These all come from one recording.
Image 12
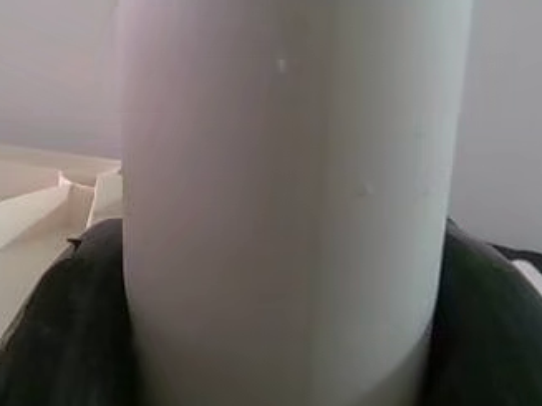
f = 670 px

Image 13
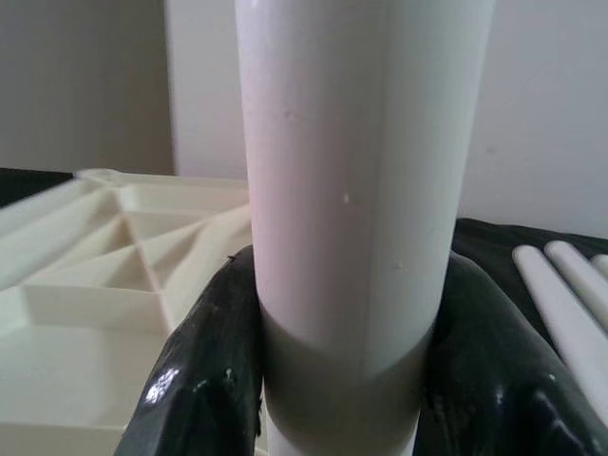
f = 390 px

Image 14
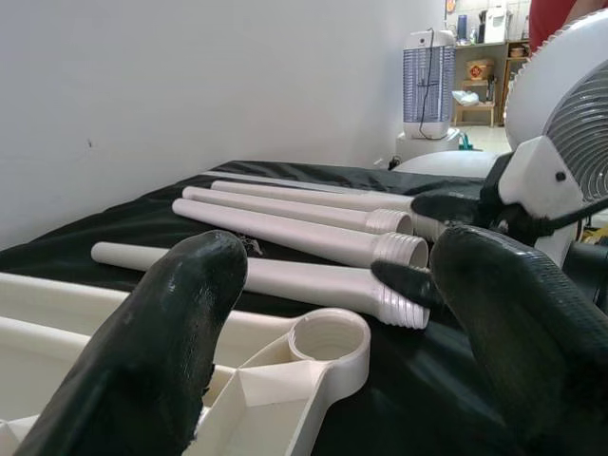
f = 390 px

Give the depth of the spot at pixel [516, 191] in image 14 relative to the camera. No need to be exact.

around 21 cm

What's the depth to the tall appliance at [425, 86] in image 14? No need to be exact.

around 120 cm

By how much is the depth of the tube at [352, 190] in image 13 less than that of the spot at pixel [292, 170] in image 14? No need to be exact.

67 cm

